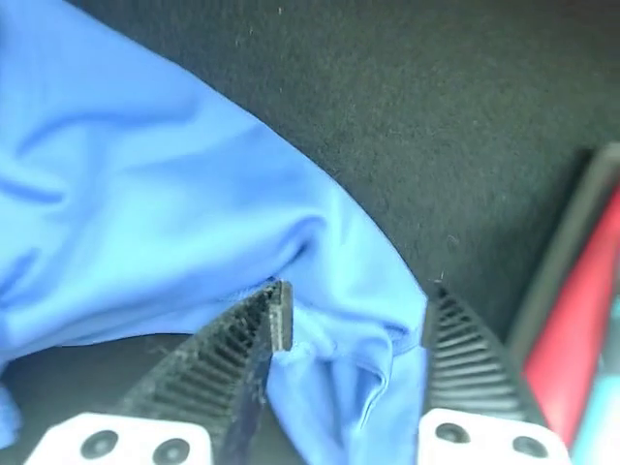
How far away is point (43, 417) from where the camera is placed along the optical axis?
0.203 meters

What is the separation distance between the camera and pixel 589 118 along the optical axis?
0.206 m

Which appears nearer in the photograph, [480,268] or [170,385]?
[170,385]

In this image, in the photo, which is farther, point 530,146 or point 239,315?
point 530,146

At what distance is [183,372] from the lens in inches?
3.72

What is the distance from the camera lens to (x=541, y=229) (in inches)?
8.32

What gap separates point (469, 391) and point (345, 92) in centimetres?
14.8

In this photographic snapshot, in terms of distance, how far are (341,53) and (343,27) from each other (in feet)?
0.036

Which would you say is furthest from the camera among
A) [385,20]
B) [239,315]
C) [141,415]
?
[385,20]

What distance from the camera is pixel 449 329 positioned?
0.108 metres

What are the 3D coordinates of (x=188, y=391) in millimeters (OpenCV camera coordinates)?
(-27, 33, 90)

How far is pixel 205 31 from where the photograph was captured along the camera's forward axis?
19.3 centimetres

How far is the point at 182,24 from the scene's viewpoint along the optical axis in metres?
0.192

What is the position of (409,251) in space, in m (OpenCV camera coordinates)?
(0.044, 0.009, 0.210)

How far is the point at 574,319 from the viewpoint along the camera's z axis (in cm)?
17.1

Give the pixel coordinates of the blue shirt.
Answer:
(146, 194)

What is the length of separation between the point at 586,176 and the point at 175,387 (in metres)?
0.204

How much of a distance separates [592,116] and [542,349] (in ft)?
0.369
